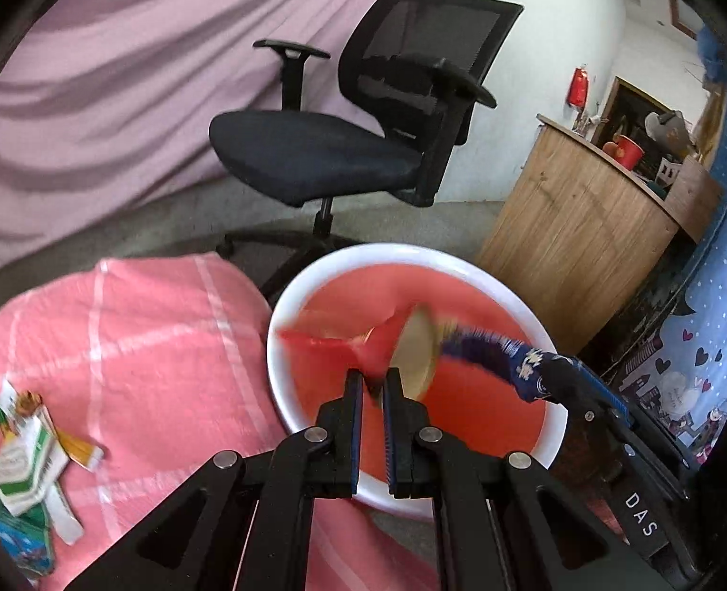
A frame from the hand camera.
Q: Please compare the pink cloth located at (168, 362) and pixel (427, 439) and say which is nearer to the camera.
A: pixel (427, 439)
Q: How far into the scene is pixel (410, 241), counting from the camera?
A: approximately 51.0 inches
Q: What's the distance from my viewpoint to the red basin located at (281, 315)?
A: approximately 8.9 inches
Q: If you measured from the camera, would pixel (379, 160) or pixel (337, 214) be closer?
A: pixel (379, 160)
Q: How far off is pixel (541, 451) from whoever took this picture?
A: approximately 7.0 inches
Q: Tell me the distance from the camera to pixel (207, 152).
A: approximately 28.4 inches
Q: What's the camera's distance to pixel (495, 134)?
A: approximately 59.6 inches
